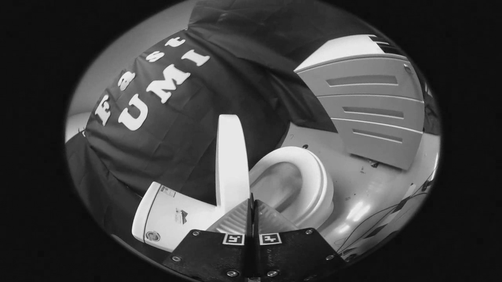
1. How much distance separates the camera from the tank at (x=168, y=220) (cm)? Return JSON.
{"answer_cm": 26.8}
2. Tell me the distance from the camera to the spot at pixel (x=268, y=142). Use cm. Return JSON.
{"answer_cm": 136.9}
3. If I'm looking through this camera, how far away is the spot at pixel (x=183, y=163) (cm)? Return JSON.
{"answer_cm": 101.1}
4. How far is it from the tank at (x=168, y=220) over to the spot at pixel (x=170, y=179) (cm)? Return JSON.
{"answer_cm": 85.5}
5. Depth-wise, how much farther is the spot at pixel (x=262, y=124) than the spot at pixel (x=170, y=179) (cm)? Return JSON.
{"answer_cm": 35.5}
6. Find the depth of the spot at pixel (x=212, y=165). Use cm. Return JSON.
{"answer_cm": 114.0}
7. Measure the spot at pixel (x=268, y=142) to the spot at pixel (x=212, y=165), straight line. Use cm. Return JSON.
{"answer_cm": 64.5}
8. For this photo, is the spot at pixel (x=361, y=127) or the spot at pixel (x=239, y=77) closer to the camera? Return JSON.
{"answer": "spot at pixel (x=361, y=127)"}
